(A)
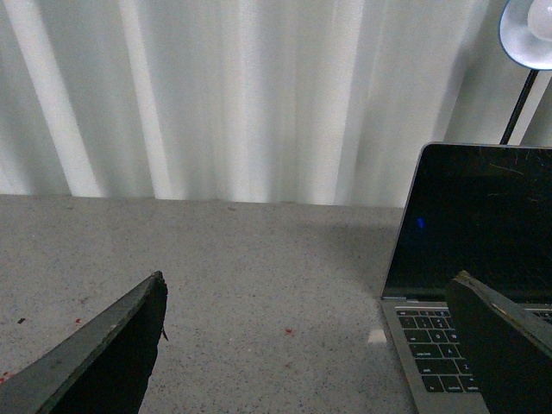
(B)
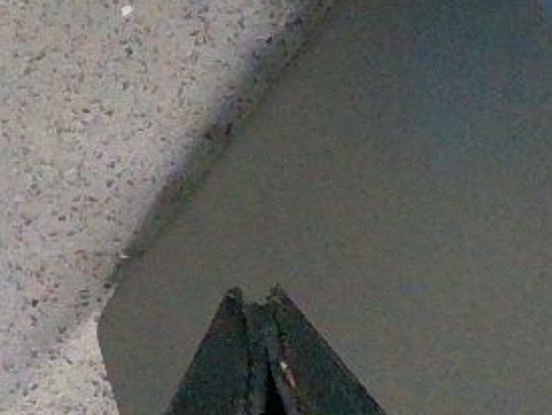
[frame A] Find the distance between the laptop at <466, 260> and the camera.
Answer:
The depth is 39.9 cm.
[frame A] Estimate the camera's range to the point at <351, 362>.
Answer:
I'd estimate 36.2 cm.
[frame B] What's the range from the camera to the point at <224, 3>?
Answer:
Close to 26.1 cm.
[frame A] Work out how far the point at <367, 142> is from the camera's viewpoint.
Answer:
Roughly 60.2 cm.
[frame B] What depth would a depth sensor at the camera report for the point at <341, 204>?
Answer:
It's about 24.9 cm away.
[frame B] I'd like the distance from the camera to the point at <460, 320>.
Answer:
Its depth is about 23.5 cm.
